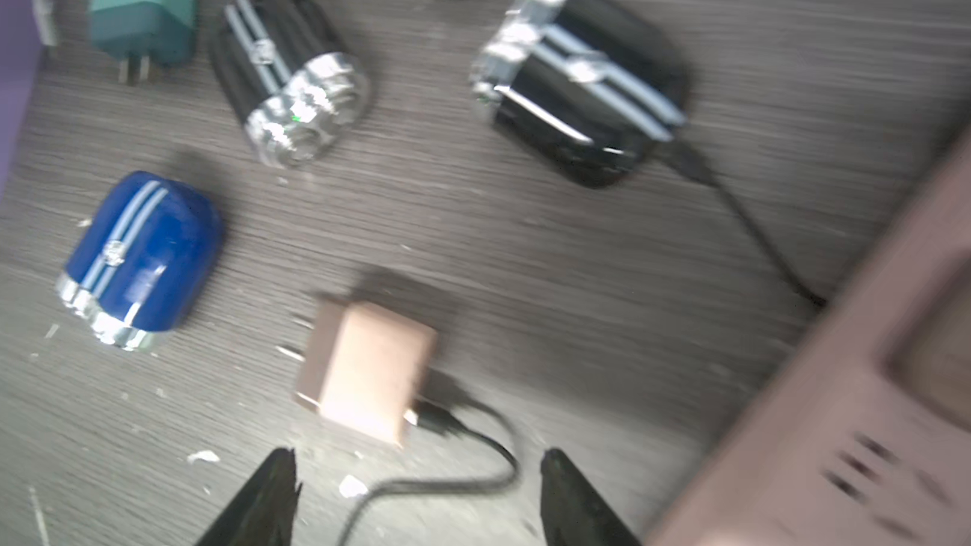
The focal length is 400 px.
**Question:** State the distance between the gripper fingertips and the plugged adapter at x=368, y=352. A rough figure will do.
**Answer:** 54 mm

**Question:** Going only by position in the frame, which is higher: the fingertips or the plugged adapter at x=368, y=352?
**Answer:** the plugged adapter at x=368, y=352

